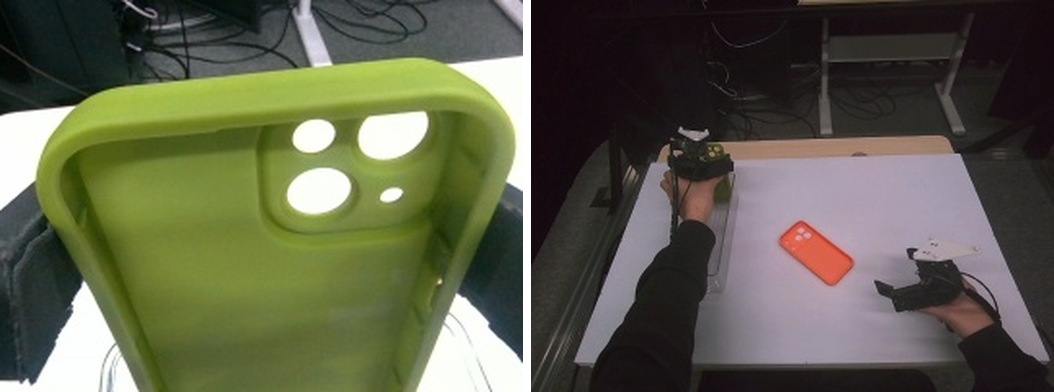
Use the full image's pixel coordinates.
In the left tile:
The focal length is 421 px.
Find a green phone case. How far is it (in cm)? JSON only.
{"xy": [272, 248], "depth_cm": 8.3}
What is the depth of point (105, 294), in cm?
7.9
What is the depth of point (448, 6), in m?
1.53
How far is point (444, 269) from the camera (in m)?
0.08
